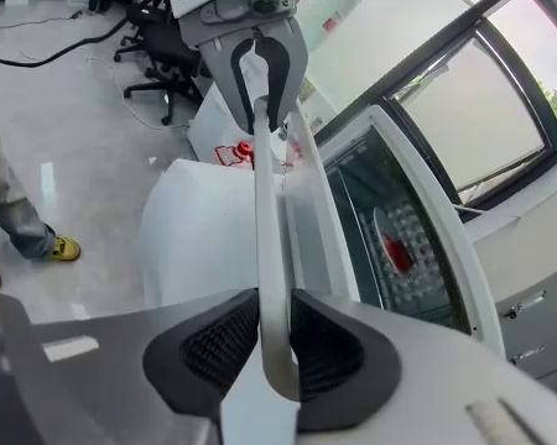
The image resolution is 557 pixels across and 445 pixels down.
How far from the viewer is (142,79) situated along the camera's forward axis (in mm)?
1044

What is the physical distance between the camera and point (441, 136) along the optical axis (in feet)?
2.943

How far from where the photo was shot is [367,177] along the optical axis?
1.222 feet

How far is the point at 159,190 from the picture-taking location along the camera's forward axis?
26.4 centimetres

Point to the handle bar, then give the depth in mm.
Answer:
(265, 223), 131 mm

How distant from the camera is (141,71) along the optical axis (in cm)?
105.6

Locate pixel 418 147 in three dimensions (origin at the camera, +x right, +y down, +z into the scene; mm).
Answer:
(803, -406, 872)

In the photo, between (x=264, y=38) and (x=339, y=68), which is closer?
(x=264, y=38)

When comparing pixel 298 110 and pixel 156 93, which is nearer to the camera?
pixel 298 110

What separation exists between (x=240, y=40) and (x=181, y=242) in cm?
24.2

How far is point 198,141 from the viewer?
1074mm

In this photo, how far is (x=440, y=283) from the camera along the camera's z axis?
0.317 meters

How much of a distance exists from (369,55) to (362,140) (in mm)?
1129

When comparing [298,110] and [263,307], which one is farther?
[298,110]

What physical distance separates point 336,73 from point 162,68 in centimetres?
122.6

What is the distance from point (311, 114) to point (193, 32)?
4.340 feet

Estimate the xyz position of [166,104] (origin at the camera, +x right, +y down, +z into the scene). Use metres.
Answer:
(-0.851, -0.874, 1.122)

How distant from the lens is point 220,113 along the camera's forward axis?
34.43 inches
